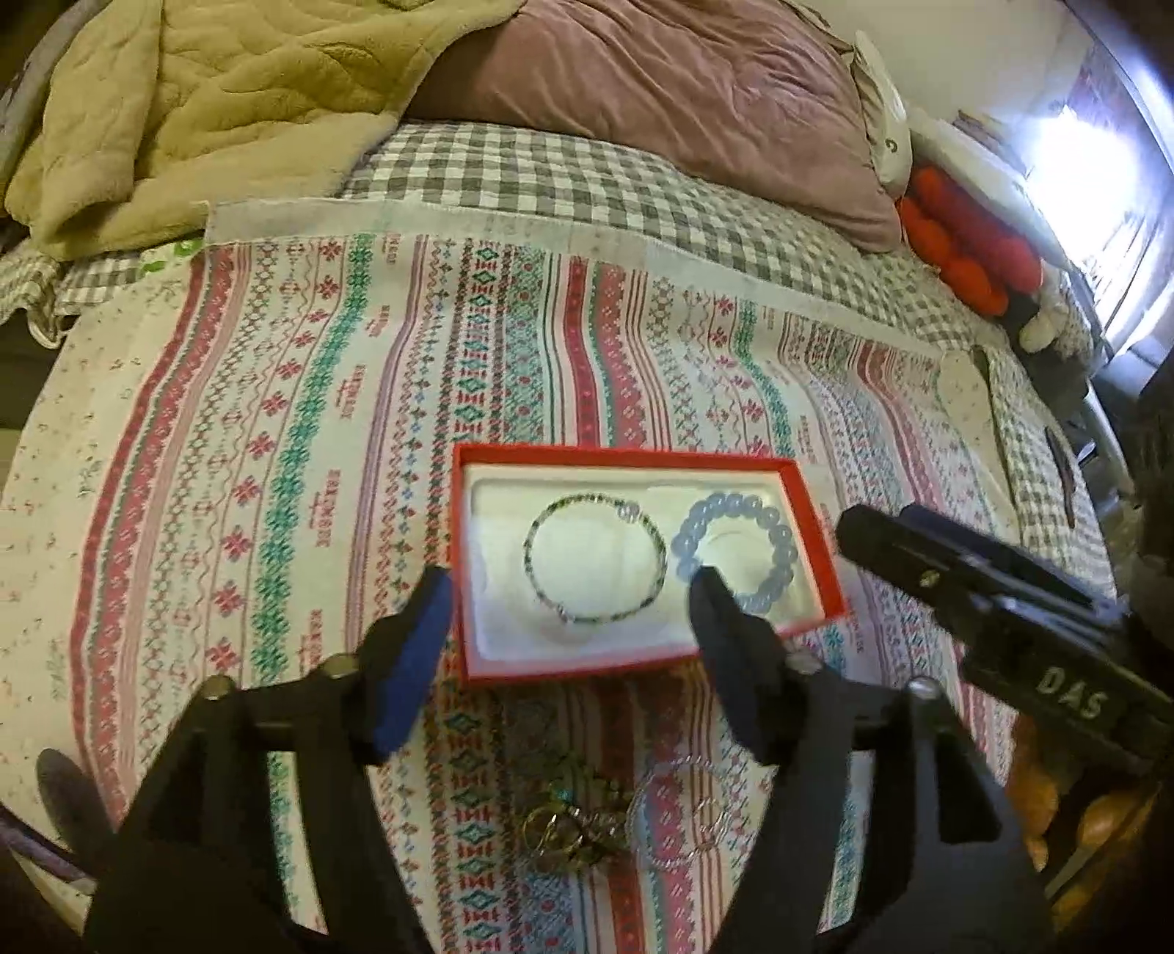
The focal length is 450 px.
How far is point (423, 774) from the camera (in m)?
0.147
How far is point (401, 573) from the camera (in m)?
0.190
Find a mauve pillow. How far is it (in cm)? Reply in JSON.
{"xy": [735, 91], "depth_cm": 43.6}
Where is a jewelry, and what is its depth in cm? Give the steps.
Position in the image: (629, 511)
Endpoints: (595, 492), (595, 623)
Apparent size = 623 − 492 = 131 px
Actual size ≈ 5.6 cm
Distance from the camera = focal length × actual size ÷ apparent size = 450 × 5.6 ÷ 131 = 19.2 cm
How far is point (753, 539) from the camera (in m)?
0.208
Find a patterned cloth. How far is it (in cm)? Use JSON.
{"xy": [226, 492], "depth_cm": 18.5}
